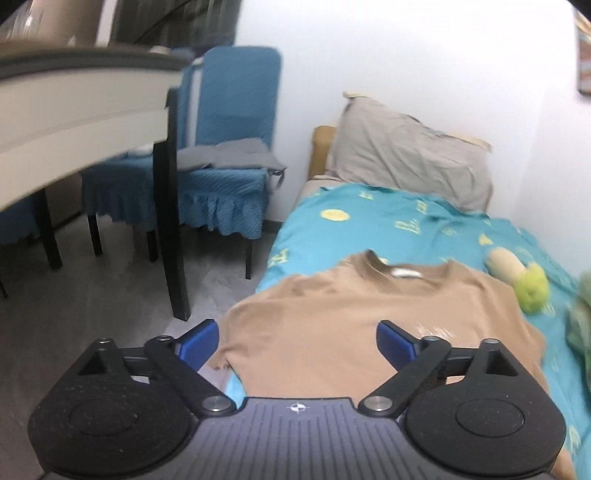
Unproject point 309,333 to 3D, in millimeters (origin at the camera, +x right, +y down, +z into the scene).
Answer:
(14, 95, 322)

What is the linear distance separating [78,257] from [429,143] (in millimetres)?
1633

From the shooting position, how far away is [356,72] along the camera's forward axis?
0.972 m

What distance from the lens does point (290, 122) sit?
3.710 feet

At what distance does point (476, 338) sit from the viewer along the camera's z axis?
314mm

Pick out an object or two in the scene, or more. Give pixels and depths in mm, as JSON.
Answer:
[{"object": "teal bed sheet", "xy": [369, 236], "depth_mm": 601}, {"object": "black leg", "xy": [173, 221], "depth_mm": 668}, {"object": "tan T-shirt", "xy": [355, 325], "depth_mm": 330}]

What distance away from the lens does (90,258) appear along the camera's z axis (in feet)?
3.348

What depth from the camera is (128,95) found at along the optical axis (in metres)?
0.364

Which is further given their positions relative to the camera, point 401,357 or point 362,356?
point 362,356

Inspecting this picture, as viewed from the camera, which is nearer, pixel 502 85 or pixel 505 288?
pixel 505 288

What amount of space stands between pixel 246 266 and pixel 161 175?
21.55 inches

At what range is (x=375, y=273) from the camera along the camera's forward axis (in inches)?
16.48

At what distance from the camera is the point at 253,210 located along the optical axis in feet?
3.038

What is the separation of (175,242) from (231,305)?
1.109 ft

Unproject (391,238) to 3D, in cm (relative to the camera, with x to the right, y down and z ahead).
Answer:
(21.4, -3.7, 60.7)

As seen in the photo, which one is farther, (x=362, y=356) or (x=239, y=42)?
(x=239, y=42)

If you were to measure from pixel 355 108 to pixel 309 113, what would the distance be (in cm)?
25.2

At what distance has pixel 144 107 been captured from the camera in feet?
1.382
